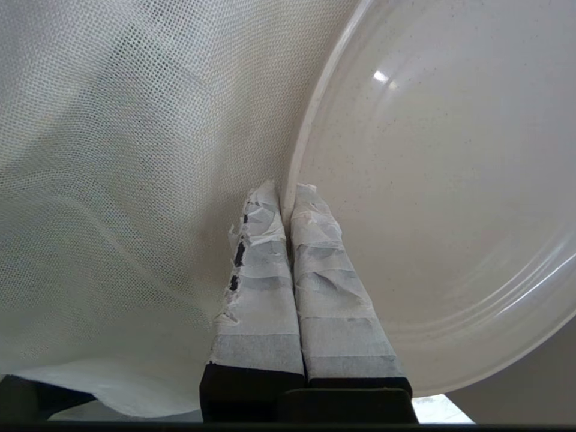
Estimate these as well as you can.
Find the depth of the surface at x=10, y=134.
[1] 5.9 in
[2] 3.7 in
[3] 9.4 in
2
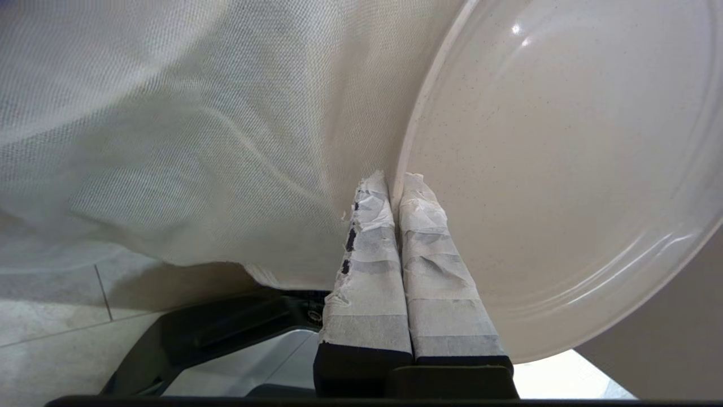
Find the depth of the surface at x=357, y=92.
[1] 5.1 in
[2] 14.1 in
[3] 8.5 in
1
